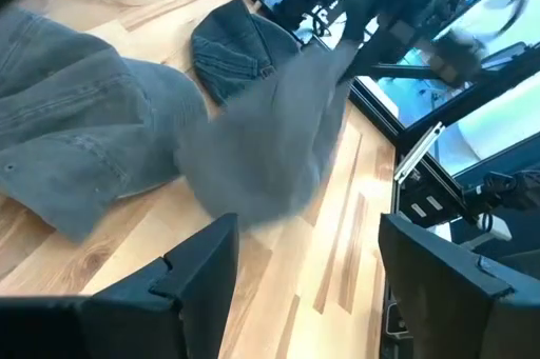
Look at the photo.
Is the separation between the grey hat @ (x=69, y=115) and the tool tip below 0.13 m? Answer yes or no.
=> No.
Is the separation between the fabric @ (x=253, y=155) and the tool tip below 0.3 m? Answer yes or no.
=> Yes.
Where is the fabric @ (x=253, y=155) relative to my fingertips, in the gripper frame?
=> Left 0.035 m, down 0.035 m, forward 0.199 m.
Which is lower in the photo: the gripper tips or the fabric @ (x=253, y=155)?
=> The gripper tips.
